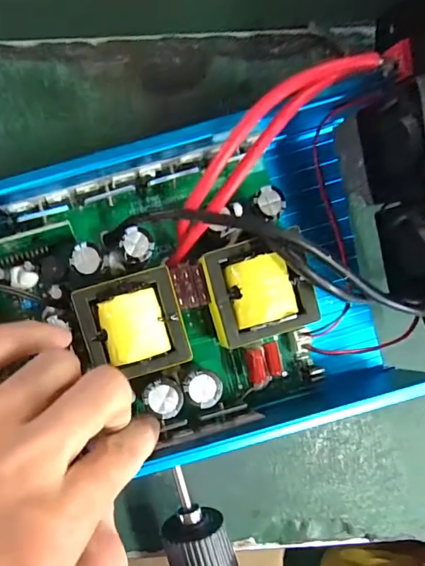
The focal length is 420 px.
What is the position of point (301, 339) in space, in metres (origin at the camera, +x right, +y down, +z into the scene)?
(0.041, 0.031, 0.218)

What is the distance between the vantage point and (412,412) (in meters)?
0.257

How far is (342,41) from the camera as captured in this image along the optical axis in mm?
261

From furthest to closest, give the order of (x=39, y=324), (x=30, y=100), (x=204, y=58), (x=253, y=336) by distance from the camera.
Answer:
(x=204, y=58), (x=30, y=100), (x=253, y=336), (x=39, y=324)

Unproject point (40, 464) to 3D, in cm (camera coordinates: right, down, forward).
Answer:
(-5.1, 5.4, 11.0)

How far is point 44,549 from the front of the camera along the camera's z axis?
98 millimetres

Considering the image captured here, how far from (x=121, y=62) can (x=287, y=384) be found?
184mm

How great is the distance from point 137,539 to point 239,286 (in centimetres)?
15.4

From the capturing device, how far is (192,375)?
18.2 centimetres

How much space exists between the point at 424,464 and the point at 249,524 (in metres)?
0.108

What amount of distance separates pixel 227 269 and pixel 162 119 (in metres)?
0.093

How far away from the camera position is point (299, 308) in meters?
0.201

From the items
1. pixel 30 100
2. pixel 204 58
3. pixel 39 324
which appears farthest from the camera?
pixel 204 58

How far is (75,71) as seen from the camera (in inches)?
8.94

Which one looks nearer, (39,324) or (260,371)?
(39,324)

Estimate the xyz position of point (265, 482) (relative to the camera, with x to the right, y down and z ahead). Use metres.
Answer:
(0.030, 0.117, 0.236)

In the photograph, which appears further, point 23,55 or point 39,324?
point 23,55

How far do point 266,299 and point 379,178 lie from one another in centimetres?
7.0

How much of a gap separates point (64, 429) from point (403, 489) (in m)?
0.216

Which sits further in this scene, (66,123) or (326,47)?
(326,47)

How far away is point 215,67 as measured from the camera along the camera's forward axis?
0.246 meters

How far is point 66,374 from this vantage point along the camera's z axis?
139 mm

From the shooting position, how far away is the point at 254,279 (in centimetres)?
19.1
